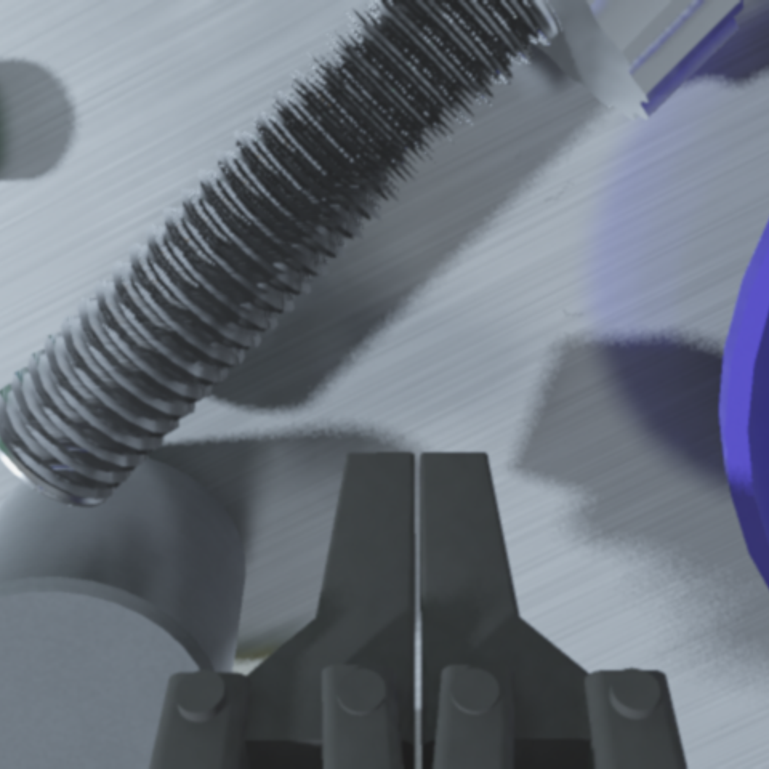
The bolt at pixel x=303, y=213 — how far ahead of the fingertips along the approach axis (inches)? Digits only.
0.6
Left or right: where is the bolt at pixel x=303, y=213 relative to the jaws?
left
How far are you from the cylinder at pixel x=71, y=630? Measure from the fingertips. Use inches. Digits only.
1.8
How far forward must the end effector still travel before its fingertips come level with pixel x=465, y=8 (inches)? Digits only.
0.9
